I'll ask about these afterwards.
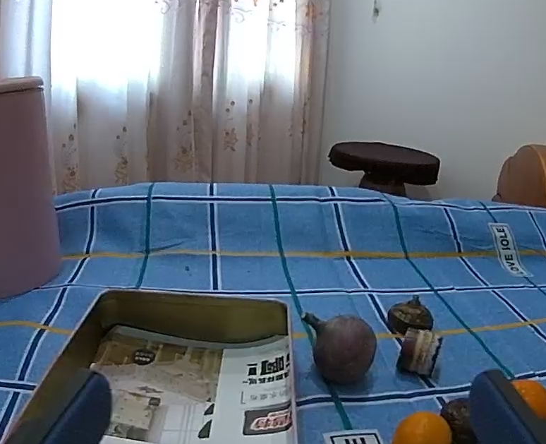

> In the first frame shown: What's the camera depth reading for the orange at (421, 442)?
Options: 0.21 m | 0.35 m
0.21 m
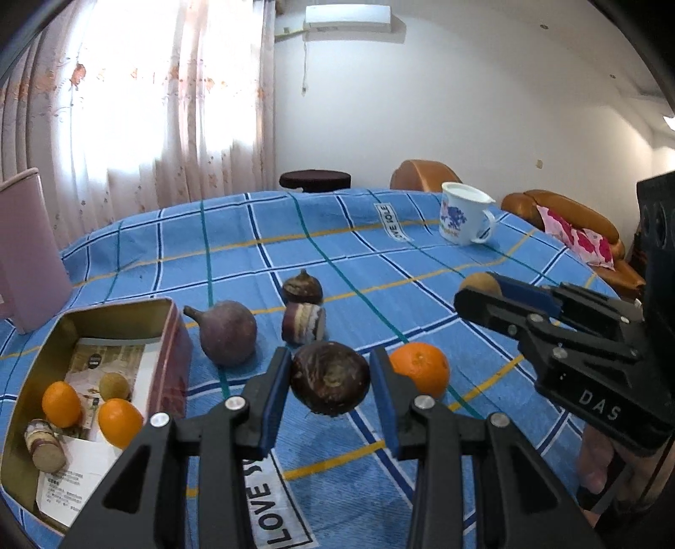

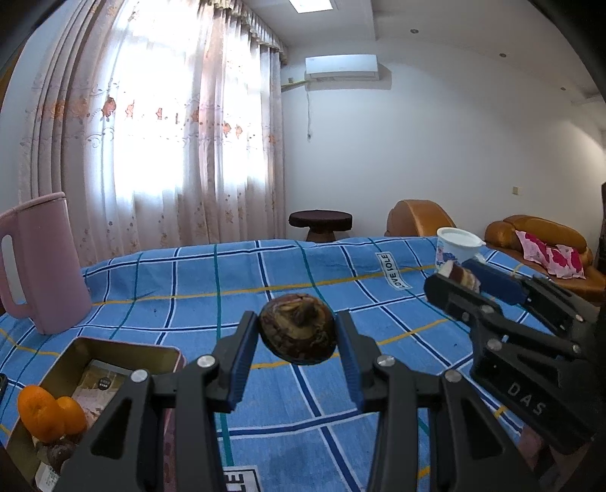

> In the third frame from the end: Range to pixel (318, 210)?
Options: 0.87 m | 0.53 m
0.53 m
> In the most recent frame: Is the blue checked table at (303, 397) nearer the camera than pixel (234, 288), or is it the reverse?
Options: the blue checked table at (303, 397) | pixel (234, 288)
the blue checked table at (303, 397)
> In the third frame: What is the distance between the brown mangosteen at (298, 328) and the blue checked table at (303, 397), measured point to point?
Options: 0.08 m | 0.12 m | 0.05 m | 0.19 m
0.12 m
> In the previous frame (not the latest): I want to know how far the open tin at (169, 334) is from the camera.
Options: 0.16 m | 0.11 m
0.16 m
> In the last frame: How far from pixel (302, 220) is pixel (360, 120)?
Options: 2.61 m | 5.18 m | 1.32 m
1.32 m
